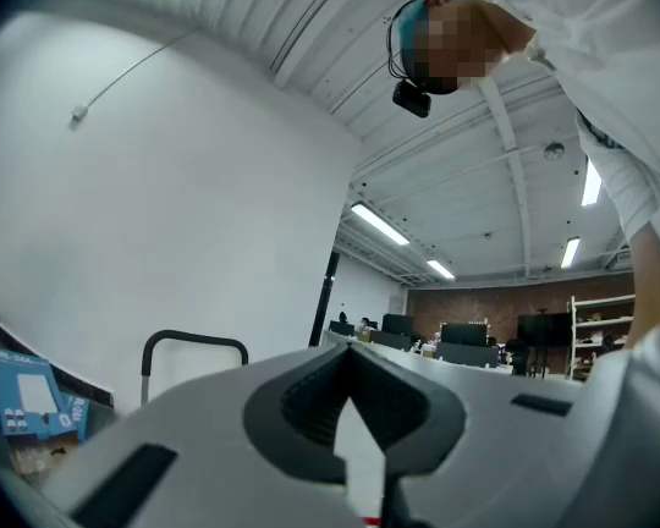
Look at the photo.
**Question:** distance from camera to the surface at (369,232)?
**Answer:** 352.9 centimetres

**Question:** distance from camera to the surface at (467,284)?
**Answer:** 415.2 centimetres

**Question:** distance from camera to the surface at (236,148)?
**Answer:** 93.4 centimetres

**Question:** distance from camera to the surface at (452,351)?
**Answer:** 188.1 centimetres

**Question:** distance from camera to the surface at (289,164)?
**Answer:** 113.8 centimetres

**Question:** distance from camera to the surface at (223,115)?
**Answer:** 87.1 centimetres

